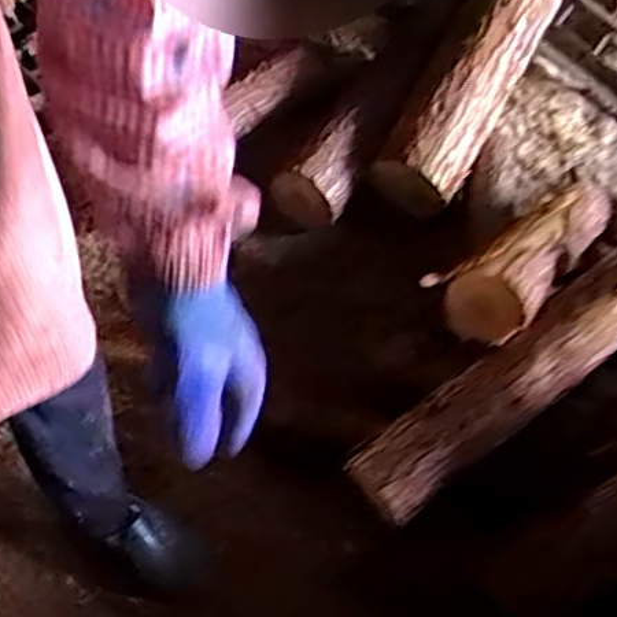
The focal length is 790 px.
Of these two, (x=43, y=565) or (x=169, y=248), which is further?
(x=43, y=565)

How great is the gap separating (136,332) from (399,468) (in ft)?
1.67

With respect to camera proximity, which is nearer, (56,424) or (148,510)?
(56,424)

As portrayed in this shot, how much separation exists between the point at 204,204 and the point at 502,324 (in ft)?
2.14

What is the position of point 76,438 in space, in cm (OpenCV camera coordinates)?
(-24.0, 13.4, 80.3)

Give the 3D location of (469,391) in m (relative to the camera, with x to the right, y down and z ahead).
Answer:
(0.203, 0.105, 1.003)

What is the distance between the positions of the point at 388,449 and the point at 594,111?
100.7 centimetres

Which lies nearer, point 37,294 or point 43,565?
point 37,294

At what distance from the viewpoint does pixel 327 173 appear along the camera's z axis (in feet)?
4.36

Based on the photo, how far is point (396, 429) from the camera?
0.99 m

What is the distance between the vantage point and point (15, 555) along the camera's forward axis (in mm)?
1015

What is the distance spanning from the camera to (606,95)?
1700 millimetres

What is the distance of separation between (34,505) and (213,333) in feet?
2.40

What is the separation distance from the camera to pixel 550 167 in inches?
62.09

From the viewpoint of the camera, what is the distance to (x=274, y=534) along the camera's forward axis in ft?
3.52

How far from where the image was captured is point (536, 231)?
118.2 centimetres

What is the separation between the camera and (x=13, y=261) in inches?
22.11

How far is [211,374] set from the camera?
459 millimetres

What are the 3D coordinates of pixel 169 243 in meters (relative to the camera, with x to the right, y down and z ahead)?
(-0.075, -0.035, 0.419)

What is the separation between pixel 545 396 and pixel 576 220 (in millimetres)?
314

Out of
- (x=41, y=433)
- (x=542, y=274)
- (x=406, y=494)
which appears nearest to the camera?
(x=41, y=433)

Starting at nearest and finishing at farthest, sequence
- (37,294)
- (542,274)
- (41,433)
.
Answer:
(37,294) → (41,433) → (542,274)

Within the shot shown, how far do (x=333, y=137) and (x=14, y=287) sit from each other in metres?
0.90
